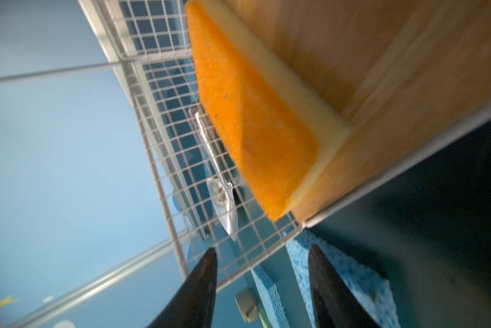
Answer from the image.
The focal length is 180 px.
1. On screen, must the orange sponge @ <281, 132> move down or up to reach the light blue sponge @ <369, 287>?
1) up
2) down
2
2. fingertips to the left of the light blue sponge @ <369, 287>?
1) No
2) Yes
2
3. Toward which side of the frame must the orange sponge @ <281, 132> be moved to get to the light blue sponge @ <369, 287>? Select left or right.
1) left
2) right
2
